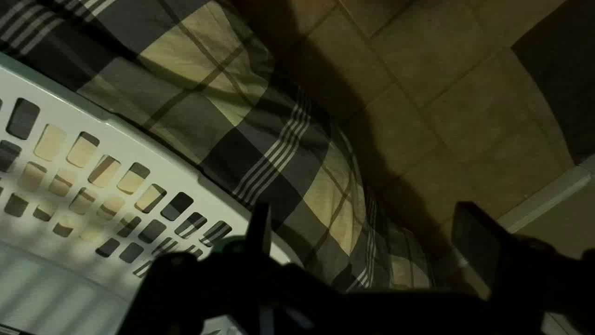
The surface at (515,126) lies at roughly 121.2 centimetres from the camera.
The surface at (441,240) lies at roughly 143.5 centimetres from the camera.
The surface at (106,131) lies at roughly 39.1 centimetres from the camera.
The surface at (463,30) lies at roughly 105.3 centimetres from the camera.
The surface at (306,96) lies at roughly 67.1 centimetres from the camera.
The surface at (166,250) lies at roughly 51.5 centimetres from the camera.
